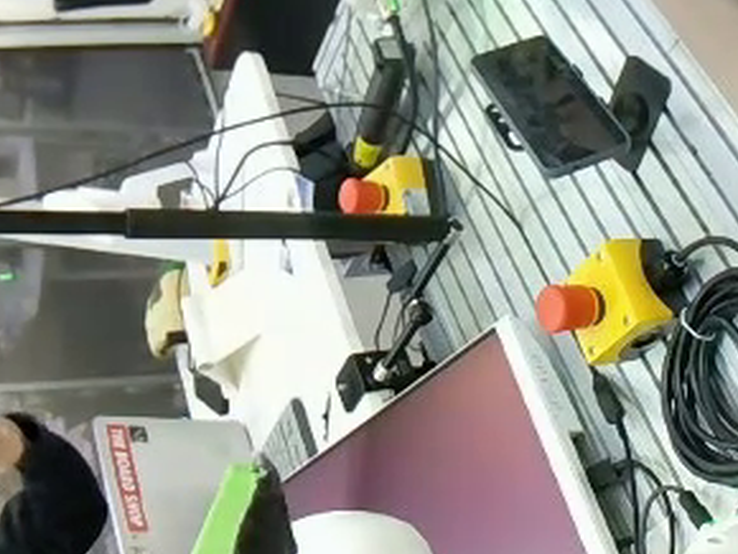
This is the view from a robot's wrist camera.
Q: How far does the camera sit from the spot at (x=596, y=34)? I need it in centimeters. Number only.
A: 77
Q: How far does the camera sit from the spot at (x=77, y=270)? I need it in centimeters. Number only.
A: 331
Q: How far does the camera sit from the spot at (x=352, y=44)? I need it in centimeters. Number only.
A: 116
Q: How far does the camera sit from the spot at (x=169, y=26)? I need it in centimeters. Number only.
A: 383
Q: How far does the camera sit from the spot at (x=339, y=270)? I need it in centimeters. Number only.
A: 108
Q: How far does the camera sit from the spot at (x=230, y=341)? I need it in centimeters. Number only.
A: 123
